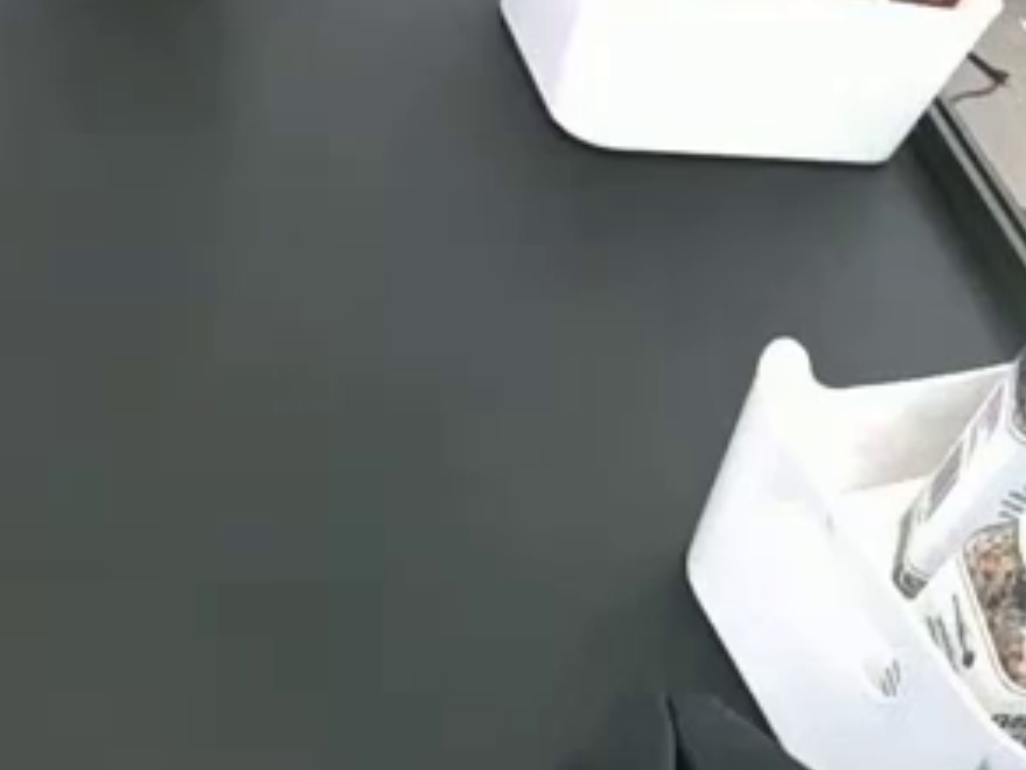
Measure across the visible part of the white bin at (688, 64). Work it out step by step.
Real size ≈ 20.1 cm
Edges: (502, 13), (940, 89)
Apparent size = √((940 - 502)² + (89 - 13)²) = 445 px
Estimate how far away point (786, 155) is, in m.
0.522
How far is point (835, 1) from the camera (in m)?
0.456
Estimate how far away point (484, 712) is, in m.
0.309
